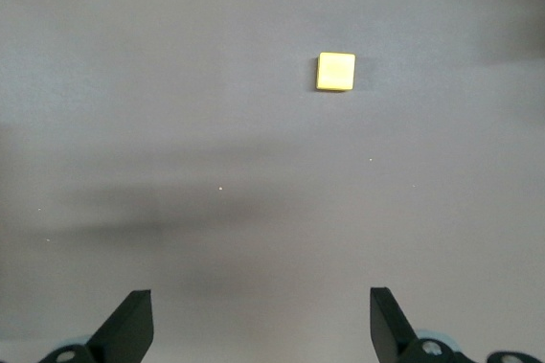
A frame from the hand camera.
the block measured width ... 0.056 m
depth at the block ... 0.530 m
